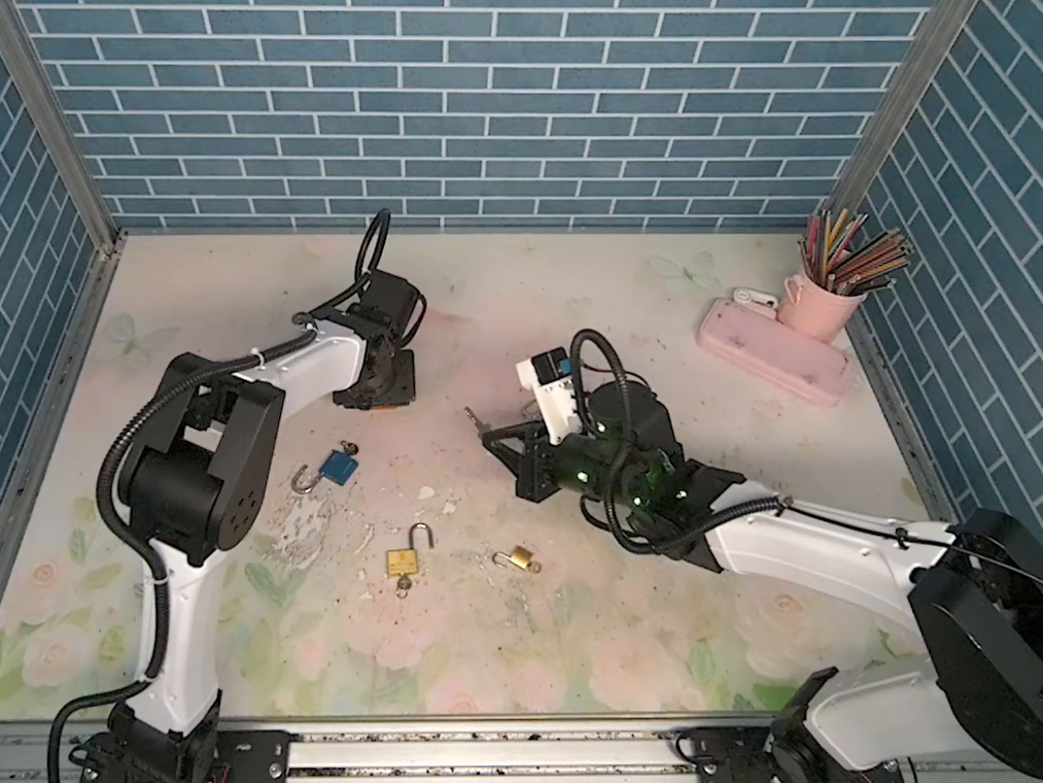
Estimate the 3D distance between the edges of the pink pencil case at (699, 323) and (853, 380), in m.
0.212
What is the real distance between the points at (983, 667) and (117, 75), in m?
1.103
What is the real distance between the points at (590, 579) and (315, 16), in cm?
77.5
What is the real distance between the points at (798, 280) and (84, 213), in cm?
108.5
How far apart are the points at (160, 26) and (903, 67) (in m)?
1.005
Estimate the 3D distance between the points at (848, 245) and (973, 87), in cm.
23.8
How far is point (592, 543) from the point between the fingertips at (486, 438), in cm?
20.0
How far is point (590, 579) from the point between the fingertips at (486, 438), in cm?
21.3
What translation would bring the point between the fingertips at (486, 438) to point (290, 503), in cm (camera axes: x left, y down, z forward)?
23.6, 9.8, 9.5
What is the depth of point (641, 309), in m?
1.140
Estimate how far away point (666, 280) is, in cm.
118.2
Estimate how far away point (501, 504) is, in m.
0.940
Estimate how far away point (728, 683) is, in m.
0.813
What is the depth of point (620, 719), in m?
0.797
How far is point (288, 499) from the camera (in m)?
0.940
